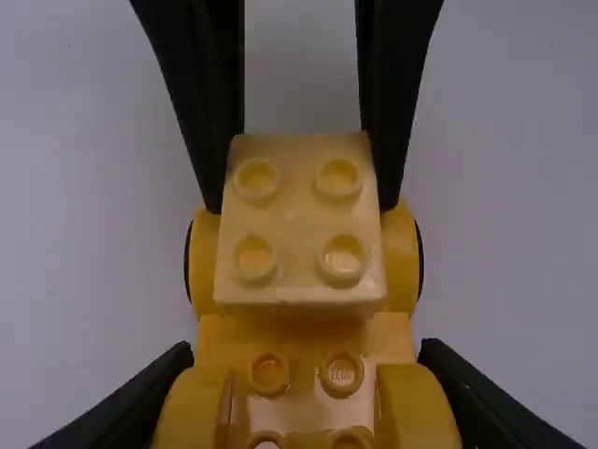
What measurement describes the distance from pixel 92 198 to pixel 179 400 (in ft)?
0.317

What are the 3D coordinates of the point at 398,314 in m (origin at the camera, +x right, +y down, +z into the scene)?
(0.022, 0.020, 0.086)

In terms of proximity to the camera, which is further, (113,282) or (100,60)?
(100,60)

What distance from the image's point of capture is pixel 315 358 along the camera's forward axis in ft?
0.260

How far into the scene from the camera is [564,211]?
0.443 ft

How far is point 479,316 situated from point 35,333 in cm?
13.3

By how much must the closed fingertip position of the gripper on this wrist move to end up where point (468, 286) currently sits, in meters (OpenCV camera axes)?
(0.052, -0.015, 0.023)

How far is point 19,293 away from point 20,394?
32 mm

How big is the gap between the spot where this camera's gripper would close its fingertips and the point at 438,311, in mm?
45

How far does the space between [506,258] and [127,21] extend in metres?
0.223

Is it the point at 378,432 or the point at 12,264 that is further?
the point at 12,264

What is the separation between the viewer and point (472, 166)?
0.482ft

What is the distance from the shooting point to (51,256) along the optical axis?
0.120 meters

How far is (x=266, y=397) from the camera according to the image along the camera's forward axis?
7.6cm

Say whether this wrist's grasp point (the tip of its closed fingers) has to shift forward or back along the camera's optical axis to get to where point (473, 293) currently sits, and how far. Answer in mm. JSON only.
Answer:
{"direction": "forward", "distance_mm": 22}

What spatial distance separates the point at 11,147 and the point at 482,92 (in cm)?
20.8

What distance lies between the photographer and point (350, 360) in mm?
79

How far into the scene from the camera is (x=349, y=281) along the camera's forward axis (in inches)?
2.72

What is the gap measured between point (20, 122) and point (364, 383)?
17.5cm

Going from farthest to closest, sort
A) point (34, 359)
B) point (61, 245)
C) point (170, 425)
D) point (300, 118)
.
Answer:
point (300, 118)
point (61, 245)
point (34, 359)
point (170, 425)

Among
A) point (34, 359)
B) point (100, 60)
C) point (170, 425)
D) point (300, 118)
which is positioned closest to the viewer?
point (170, 425)

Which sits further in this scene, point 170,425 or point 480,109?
point 480,109

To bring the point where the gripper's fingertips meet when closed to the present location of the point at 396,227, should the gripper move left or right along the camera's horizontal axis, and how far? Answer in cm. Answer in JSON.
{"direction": "right", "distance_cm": 2.1}

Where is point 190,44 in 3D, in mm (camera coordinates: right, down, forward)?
(-21, -33, 65)

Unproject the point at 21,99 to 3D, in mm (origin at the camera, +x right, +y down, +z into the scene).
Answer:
(-129, -58, 163)

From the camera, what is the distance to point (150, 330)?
108mm

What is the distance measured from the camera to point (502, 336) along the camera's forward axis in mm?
109
